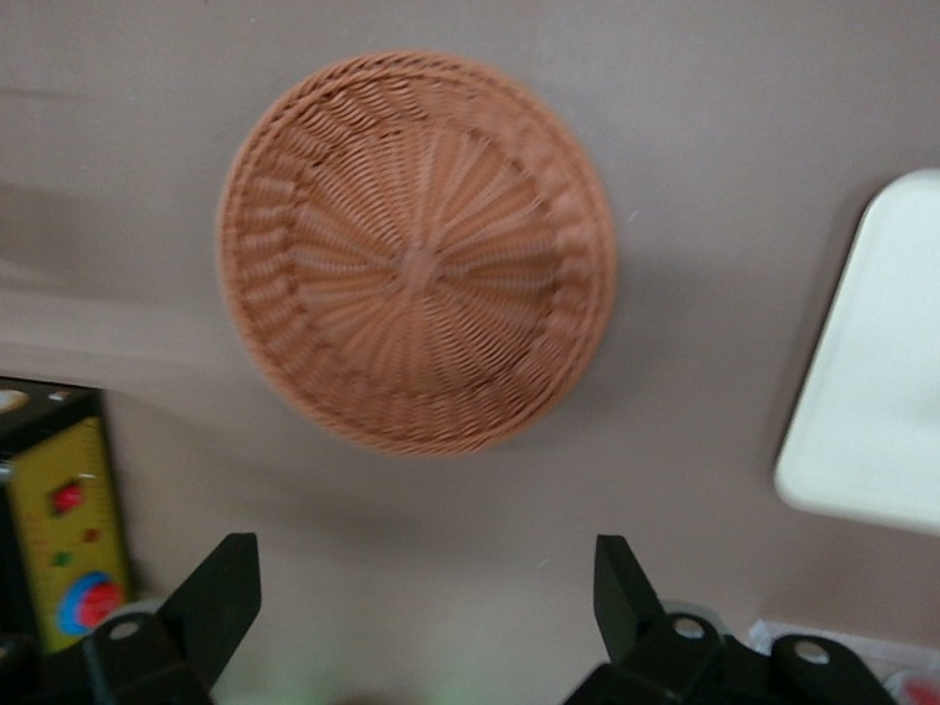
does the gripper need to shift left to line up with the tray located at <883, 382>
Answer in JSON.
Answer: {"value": false}
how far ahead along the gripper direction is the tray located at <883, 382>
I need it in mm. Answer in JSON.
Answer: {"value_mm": 274}
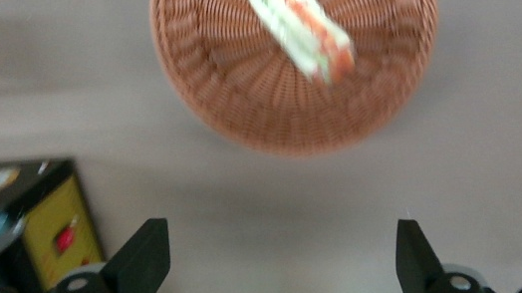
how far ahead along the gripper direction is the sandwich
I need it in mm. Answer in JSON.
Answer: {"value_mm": 208}
